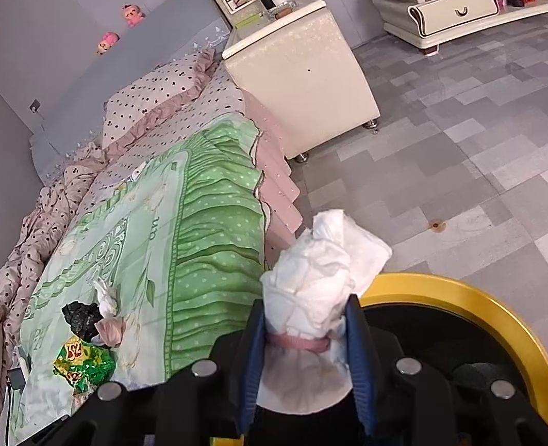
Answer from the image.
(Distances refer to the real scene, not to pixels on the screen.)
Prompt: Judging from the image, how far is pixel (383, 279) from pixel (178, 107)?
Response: Approx. 156.8cm.

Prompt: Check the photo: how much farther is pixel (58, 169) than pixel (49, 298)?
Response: Approx. 129.0cm.

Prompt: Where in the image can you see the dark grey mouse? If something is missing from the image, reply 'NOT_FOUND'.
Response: NOT_FOUND

